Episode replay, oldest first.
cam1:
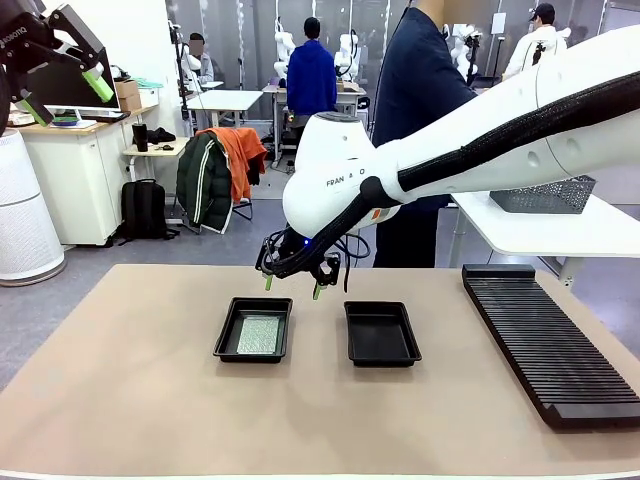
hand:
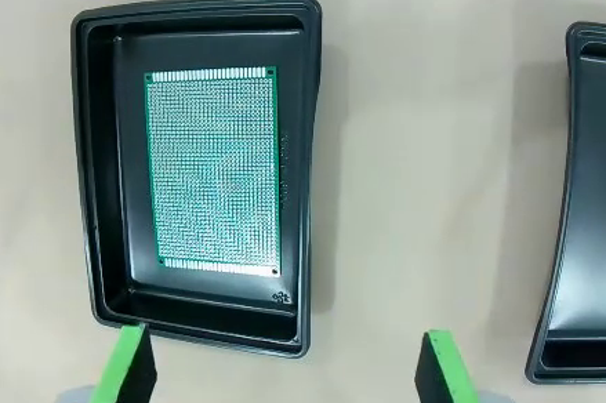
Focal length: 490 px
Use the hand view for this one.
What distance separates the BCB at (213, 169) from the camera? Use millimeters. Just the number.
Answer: 282
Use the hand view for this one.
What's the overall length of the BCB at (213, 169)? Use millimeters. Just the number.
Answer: 120
